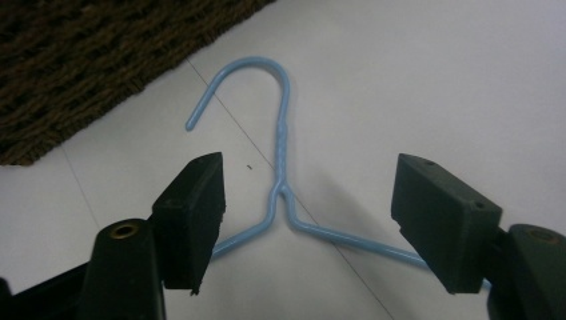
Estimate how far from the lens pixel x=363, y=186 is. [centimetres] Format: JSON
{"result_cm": 14.3}
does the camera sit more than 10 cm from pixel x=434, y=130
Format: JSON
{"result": true}
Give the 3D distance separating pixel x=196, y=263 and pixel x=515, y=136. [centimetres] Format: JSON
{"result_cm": 15.9}
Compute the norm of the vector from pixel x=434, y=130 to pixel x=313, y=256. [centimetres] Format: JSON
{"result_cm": 8.9}
